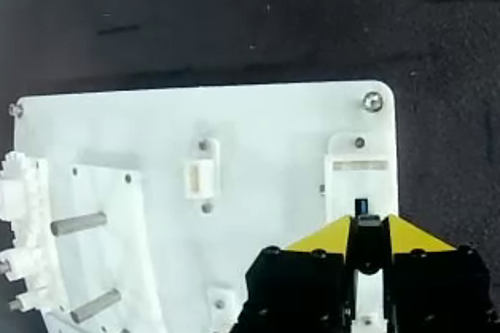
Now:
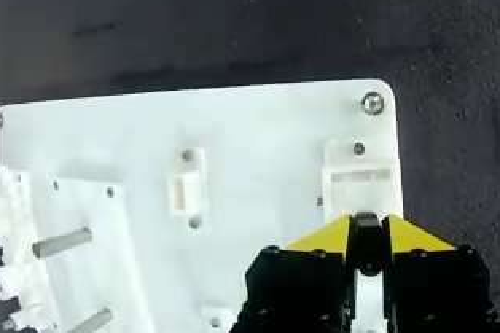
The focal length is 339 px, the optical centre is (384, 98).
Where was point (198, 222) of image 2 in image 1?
[209, 207]
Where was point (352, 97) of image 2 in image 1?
[354, 96]
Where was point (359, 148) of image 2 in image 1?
[359, 142]
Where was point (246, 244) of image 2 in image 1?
[253, 227]
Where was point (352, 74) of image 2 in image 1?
[356, 76]
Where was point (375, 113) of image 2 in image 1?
[374, 111]
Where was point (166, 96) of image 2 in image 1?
[186, 91]
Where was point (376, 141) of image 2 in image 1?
[375, 135]
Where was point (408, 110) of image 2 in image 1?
[407, 111]
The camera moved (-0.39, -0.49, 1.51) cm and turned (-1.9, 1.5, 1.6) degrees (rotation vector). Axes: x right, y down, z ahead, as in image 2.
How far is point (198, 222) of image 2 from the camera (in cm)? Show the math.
In image 1: (209, 207)
Lens distortion: too large to triangulate
Depth by eye ≈ 13.0 cm
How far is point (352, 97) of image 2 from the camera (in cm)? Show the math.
In image 1: (354, 96)
Lens distortion: small
Without the rotation = (354, 96) rotated by (1.9, -1.5, -1.6) degrees = (345, 86)
Disparity in y = 86 - 97 = -11 px
Pixels from centre = 86 - 98 = -12 px
Depth = (focal length * move down - pixels from centre * move ahead) / disparity = (339 * (-0.49) - (-12) * 1.51) / (-11) = (-166.11 - (-18.12)) / (-11) = -147.99 / (-11) = 13.5 cm
